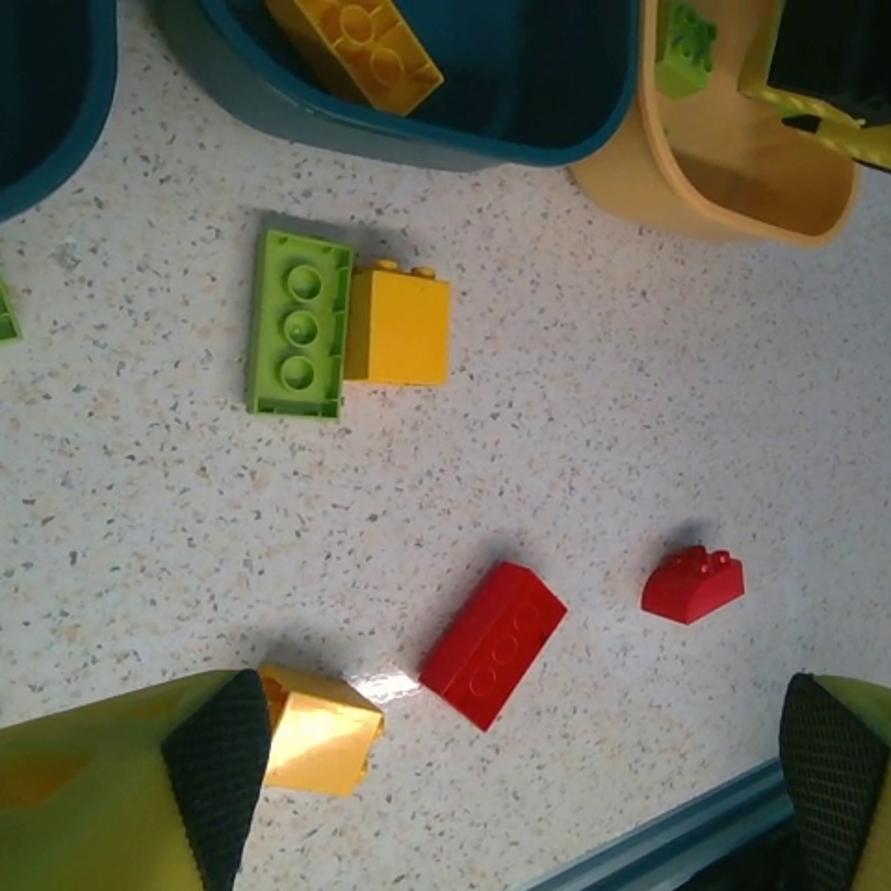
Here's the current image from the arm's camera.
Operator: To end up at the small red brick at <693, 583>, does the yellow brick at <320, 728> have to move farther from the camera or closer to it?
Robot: Farther.
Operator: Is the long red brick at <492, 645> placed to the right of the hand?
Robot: Nope.
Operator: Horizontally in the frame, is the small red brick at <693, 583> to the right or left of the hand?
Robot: Right.
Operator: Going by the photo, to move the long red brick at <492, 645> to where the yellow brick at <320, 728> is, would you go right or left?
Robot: Left.
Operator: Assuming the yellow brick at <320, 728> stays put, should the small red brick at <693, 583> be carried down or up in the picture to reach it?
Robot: Down.
